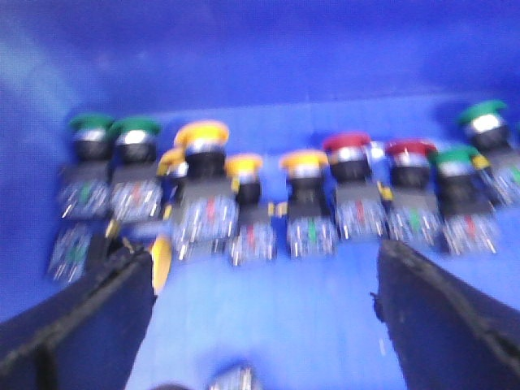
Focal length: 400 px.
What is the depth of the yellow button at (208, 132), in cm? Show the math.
Actual size ≈ 3.7 cm
Edge pixels: (175, 136), (228, 130)
Size in pixels = √((228 − 175)² + (136 − 130)²) = 53 px
Distance = focal length × actual size / size in pixels = 400 × 3.7 / 53 = 27.9 cm
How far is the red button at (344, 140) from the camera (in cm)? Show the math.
Actual size ≈ 3.5 cm
Edge pixels: (322, 145), (369, 136)
Size in pixels = √((369 − 322)² + (145 − 136)²) = 48 px
Distance = focal length × actual size / size in pixels = 400 × 3.5 / 48 = 29.2 cm
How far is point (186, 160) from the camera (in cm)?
27.6
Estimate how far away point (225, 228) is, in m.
0.256
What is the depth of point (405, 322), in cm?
9.8
